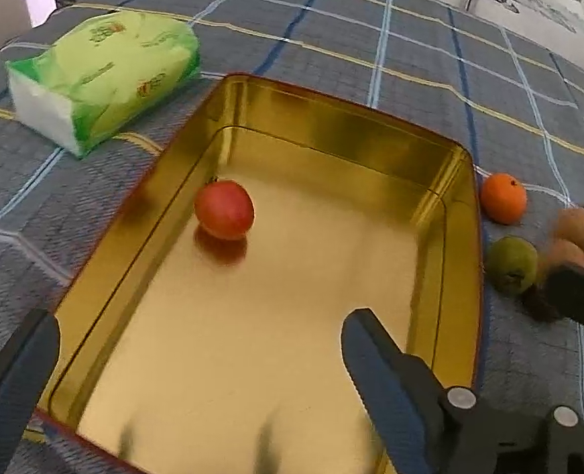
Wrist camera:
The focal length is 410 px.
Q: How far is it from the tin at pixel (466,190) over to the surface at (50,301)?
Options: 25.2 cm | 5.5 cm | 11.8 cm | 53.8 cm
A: 25.2 cm
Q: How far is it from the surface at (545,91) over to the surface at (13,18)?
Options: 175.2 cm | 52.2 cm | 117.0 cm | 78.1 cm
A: 117.0 cm
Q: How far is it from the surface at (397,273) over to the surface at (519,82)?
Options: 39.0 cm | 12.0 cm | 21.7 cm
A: 39.0 cm
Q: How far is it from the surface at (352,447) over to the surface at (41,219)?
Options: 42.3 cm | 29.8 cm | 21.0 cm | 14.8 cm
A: 21.0 cm
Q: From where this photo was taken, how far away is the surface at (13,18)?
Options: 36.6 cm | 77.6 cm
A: 77.6 cm
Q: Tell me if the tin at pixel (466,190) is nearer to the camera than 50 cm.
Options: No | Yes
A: Yes
